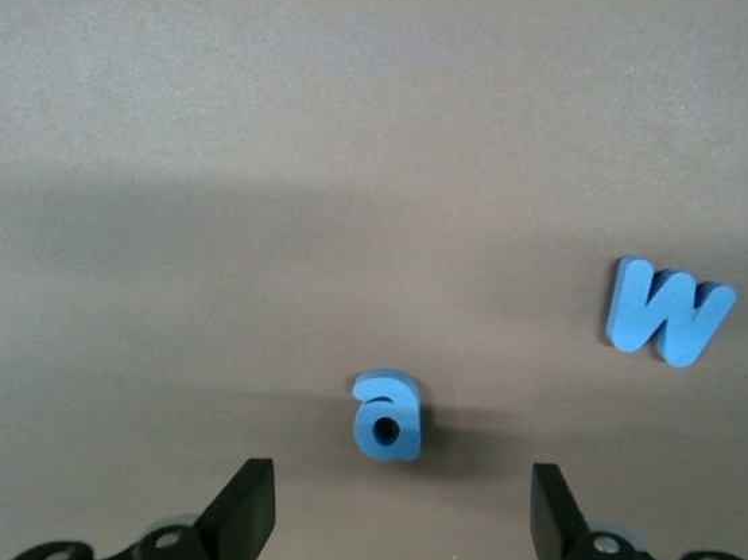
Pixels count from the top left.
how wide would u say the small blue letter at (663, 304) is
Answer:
Roughly 1.4 inches
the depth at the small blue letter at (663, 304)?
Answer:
Roughly 6.8 inches
